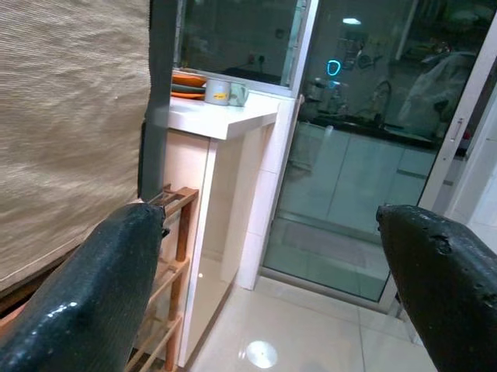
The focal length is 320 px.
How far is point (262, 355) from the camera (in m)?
1.02
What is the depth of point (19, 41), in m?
0.26
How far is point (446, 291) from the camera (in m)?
0.07
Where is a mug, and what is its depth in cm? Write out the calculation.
Position in the image: (224, 92)
Edges: (205, 90), (229, 93)
Size in the image = √((229 - 205)² + (93 - 90)²) = 24 px
True size ≈ 7.3 cm
Depth = focal length × true size / size in the image = 320 × 7.3 / 24 = 97.3 cm
